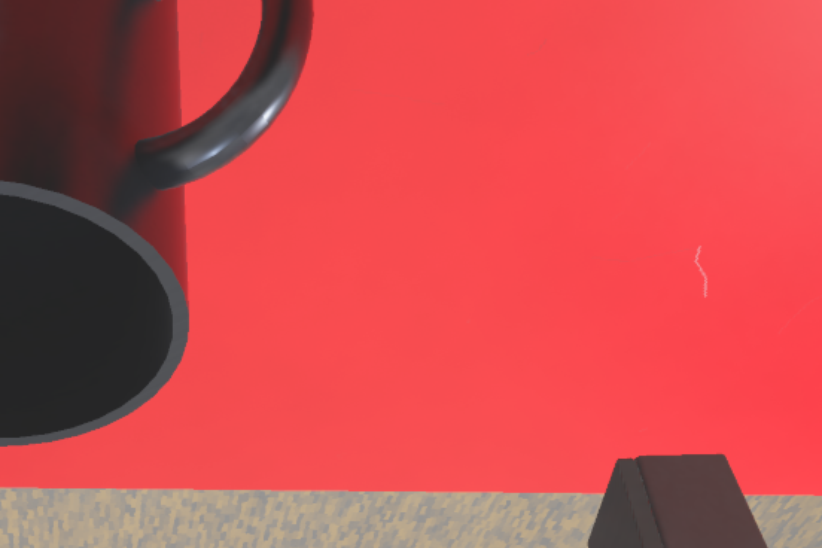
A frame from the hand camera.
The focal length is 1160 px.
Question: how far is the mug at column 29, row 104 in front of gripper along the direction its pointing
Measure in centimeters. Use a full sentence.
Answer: Measured along the approach axis, the fingertips are short of the mug at column 29, row 104 by 9.5 cm.

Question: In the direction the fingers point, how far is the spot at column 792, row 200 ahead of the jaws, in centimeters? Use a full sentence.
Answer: Along the gripper's pointing direction, the spot at column 792, row 200 lies ahead of the fingertips by 19.7 cm.

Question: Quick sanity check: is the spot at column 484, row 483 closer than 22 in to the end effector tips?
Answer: yep

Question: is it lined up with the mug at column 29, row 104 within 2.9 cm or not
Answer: nope

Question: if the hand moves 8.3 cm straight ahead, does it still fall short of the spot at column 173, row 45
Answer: yep

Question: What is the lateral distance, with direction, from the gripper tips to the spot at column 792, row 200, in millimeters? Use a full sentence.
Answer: Lining my fingers up with the spot at column 792, row 200 takes a sideways move of 172 mm right.

